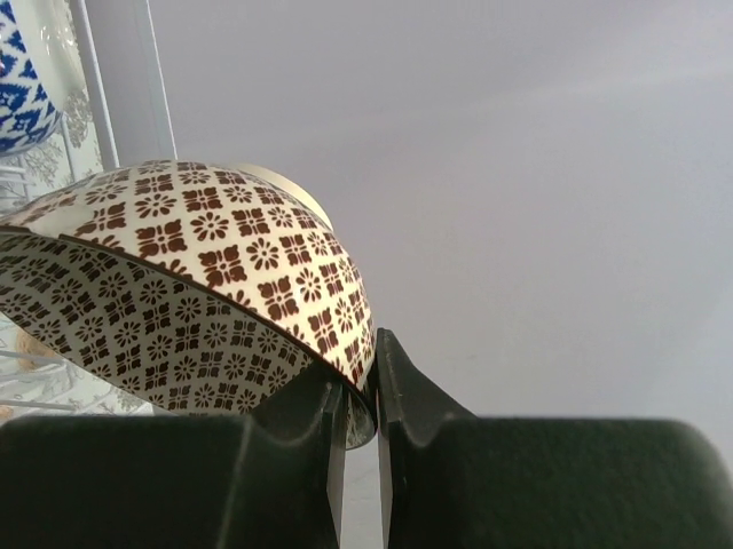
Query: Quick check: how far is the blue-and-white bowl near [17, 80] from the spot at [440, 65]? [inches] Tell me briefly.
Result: Best guess: 13.4 in.
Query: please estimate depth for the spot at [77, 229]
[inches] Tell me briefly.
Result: That's 3.3 in.
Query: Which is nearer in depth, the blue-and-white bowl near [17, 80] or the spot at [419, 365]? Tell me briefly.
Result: The blue-and-white bowl near [17, 80] sits closer.
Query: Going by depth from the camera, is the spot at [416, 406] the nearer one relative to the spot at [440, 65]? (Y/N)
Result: Y.
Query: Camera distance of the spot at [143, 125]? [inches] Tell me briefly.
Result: Roughly 17.1 in from the viewpoint.
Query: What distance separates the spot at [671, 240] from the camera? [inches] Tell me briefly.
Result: Looks like 16.6 in.
